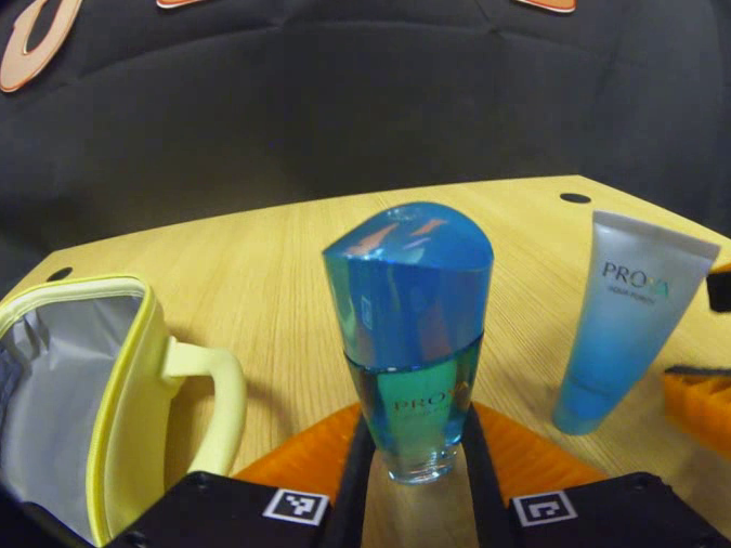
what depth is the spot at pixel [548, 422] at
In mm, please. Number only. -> 173
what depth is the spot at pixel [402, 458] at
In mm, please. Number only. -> 113
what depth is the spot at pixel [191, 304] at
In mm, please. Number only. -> 340
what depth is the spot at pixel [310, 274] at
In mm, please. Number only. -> 362
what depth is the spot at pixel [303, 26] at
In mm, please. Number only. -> 375
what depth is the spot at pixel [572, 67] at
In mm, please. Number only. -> 447
